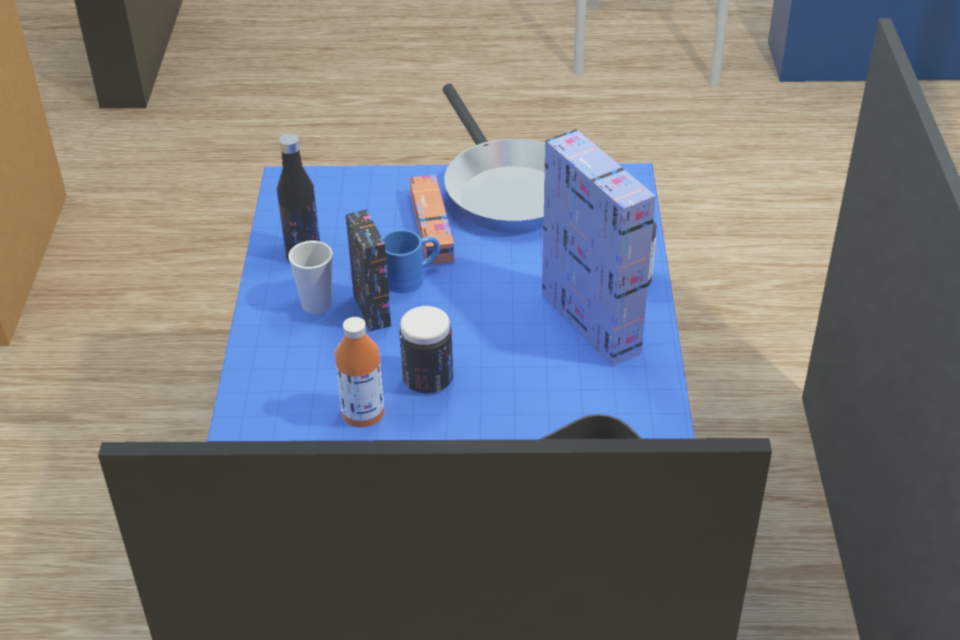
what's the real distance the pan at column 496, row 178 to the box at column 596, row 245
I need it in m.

roughly 0.50 metres

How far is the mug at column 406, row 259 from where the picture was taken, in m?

roughly 2.16 metres

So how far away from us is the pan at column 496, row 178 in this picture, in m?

roughly 2.43 metres

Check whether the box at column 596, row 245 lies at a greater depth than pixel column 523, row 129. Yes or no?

no

